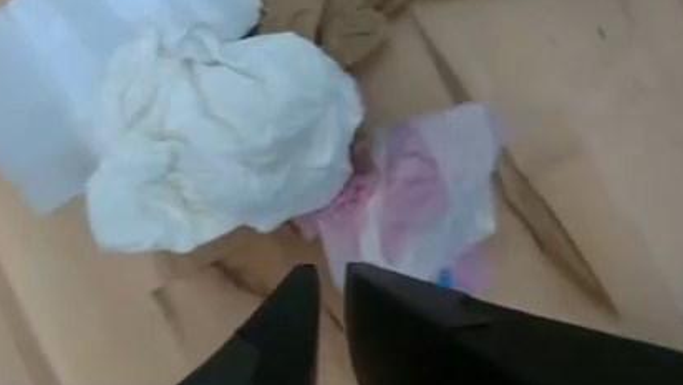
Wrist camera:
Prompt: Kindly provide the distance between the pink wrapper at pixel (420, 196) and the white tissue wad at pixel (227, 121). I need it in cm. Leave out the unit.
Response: 5.4

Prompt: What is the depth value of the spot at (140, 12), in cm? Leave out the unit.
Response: 13.1

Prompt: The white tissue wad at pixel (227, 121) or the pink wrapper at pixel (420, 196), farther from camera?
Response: pink wrapper

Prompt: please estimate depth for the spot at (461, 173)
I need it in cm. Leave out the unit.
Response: 14.4

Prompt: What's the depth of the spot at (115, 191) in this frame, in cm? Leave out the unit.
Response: 12.4

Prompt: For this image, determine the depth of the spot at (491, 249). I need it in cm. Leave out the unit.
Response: 15.6

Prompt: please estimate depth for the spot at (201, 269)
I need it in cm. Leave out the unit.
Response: 16.1

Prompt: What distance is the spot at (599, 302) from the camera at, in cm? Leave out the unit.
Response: 15.5

